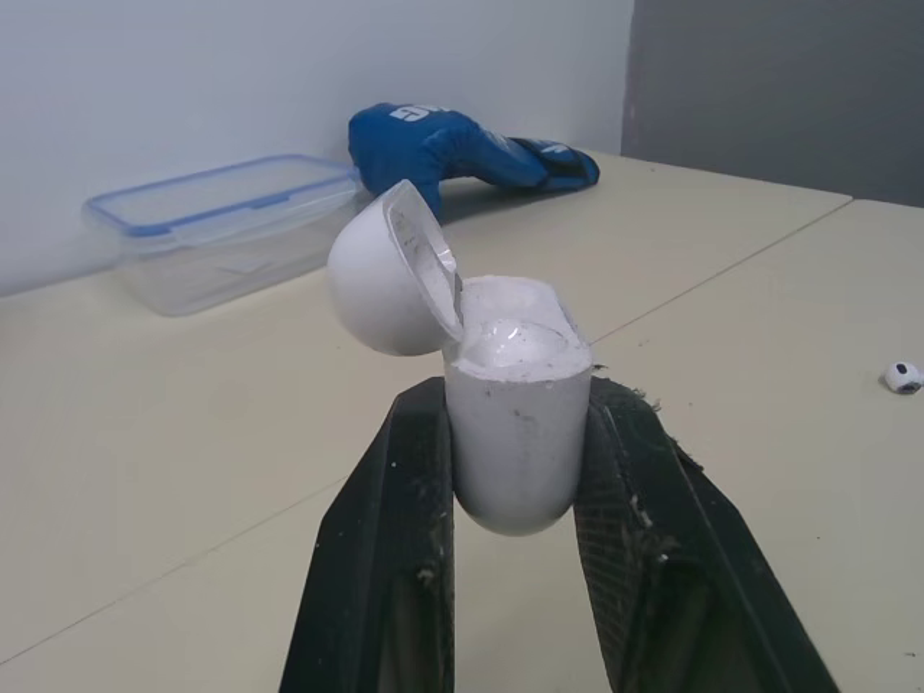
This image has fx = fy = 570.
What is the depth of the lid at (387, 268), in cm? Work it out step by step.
True span: about 2.0 cm
Edges: (362, 212), (426, 353)
Apparent span = sqrt((426 - 362)^2 + (353 - 212)^2) = 155 px
Distance from the camera = focal length * true span / apparent span = 570 * 2.0 / 155 = 7.4 cm
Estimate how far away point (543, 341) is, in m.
0.08
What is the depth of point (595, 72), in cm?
83.1
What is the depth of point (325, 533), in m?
0.06
